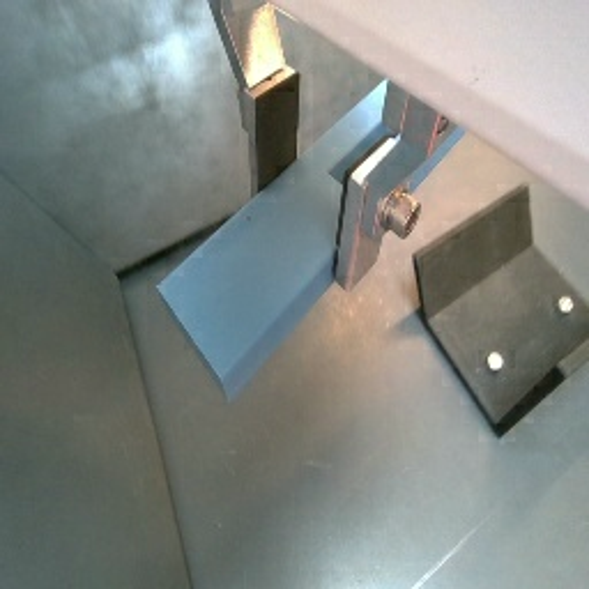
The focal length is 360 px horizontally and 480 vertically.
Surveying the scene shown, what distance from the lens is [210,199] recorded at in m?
0.32

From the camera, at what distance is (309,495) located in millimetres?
229

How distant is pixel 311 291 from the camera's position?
140mm

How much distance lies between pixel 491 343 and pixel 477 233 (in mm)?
66

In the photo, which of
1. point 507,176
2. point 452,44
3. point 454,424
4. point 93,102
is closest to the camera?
point 452,44

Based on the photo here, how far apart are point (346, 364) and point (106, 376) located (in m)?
0.17

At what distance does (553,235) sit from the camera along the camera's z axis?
0.32 meters

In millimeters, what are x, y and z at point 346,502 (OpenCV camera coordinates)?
(37, 98, 227)

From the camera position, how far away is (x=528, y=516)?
0.22m

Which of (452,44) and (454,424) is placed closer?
(452,44)

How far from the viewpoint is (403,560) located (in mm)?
213

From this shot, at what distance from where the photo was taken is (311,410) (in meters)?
0.25

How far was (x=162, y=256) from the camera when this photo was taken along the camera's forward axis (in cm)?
31.4

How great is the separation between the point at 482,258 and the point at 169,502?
0.872ft

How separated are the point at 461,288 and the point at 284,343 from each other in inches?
5.66

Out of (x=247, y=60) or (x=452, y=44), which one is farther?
(x=247, y=60)

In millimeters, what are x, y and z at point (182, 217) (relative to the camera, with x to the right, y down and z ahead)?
(-90, -51, 309)

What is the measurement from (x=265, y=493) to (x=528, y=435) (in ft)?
0.59

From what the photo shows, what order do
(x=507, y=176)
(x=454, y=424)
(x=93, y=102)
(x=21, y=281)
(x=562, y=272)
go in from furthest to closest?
(x=507, y=176)
(x=562, y=272)
(x=93, y=102)
(x=454, y=424)
(x=21, y=281)

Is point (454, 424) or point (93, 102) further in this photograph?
point (93, 102)

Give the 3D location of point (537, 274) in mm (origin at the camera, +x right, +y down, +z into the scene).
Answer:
(205, -14, 293)

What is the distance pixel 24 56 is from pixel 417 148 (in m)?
0.29

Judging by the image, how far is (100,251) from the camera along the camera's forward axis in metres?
0.29
